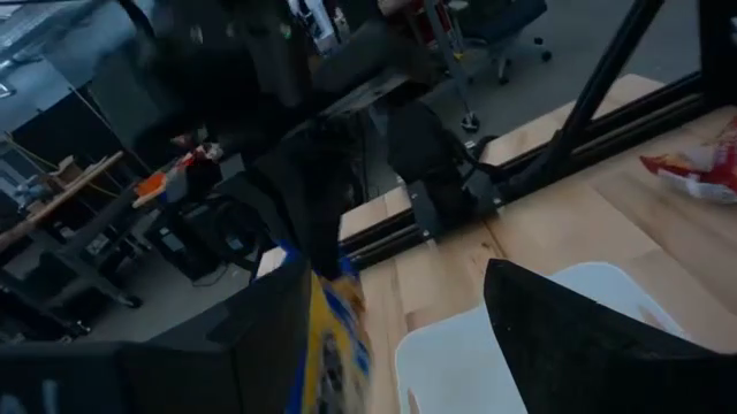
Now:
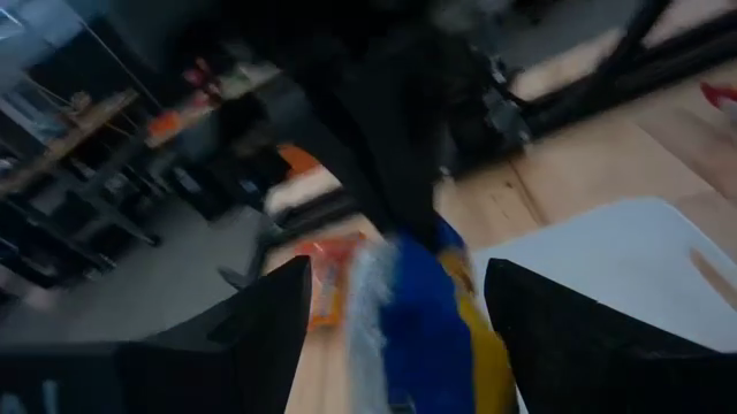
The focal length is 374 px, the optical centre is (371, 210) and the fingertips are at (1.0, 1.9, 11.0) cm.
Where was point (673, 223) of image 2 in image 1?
[623, 285]
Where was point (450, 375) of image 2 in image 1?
out of view
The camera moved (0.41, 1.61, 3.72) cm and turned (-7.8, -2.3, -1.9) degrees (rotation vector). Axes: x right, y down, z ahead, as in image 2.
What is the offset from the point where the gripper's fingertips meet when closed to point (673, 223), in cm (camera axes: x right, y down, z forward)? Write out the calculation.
In image 1: (623, 285)
Lens distortion: small
Corrected for the turn = (623, 285) rotated by (7.8, 2.3, 1.9) degrees = (638, 243)
Parallax in x = 638 - 673 = -35 px
Pixels from centre = 638 - 371 = 267 px
Depth = (focal length × move right - pixels from centre × move ahead) / parallax = (374 × 0.41 - 267 × 3.72) / (-35) = (153.34 - 993.24) / (-35) = -839.9 / (-35) = 24.0 cm
Right of the camera ≈ 19.7 cm
Down from the camera ≈ 0.9 cm
Offset = (right, down, depth) - fingertips = (19.7, 0.9, 24.0) - (1.0, 1.9, 11.0) = (18.7, -1.0, 13.0) cm
Would closing now pinch that exact spot? no
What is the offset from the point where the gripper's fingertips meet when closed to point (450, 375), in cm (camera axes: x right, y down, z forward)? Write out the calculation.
In image 1: out of view, so can't triangulate
Depth ≈ 9.4 cm
Right of the camera = (x - centre x) × depth / focal length = (450 - 371) × 9.4 / 374 = 2.0 cm
Down from the camera = (y - centre y) × depth / focal length = (375 - 210) × 9.4 / 374 = 4.1 cm
Offset = (right, down, depth) - fingertips = (2.0, 4.1, 9.4) - (1.0, 1.9, 11.0) = (1.0, 2.2, -1.6) cm
Would closing now pinch that exact spot? maybe
